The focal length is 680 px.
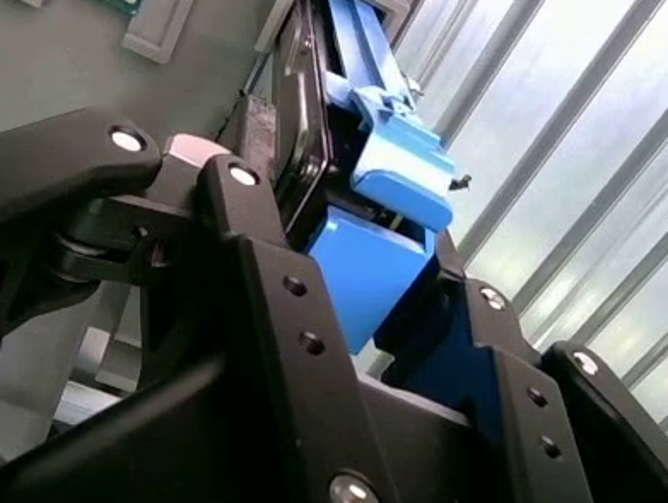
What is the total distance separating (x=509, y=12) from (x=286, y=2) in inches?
3.77

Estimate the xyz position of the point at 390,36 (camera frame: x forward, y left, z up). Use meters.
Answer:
(0.212, -0.018, 0.067)

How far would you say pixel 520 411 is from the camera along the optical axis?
91 millimetres

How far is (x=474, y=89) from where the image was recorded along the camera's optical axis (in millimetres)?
269

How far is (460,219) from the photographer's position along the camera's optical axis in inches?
11.90

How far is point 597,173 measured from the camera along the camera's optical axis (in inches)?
11.52

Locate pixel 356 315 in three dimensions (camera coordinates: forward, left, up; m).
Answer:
(0.123, -0.004, -0.011)

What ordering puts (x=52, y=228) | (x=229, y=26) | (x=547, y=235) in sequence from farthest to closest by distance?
(x=547, y=235), (x=229, y=26), (x=52, y=228)

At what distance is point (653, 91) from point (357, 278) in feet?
0.68

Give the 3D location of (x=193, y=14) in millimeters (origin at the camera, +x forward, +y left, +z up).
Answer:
(239, 51, 86)

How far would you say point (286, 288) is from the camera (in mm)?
89

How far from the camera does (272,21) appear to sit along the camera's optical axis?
0.672ft

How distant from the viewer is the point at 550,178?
0.961 ft

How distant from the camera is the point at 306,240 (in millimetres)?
117

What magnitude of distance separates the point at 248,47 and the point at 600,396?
0.598 feet

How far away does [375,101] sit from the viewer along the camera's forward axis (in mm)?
124

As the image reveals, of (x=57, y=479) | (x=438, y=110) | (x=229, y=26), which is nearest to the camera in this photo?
(x=57, y=479)

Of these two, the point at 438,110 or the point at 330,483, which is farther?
the point at 438,110

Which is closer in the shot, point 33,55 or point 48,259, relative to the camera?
point 48,259

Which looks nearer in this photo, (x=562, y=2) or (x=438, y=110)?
(x=562, y=2)

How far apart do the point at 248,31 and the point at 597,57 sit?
0.440 ft

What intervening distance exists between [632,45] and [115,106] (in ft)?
0.66

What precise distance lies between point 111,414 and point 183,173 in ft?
0.18
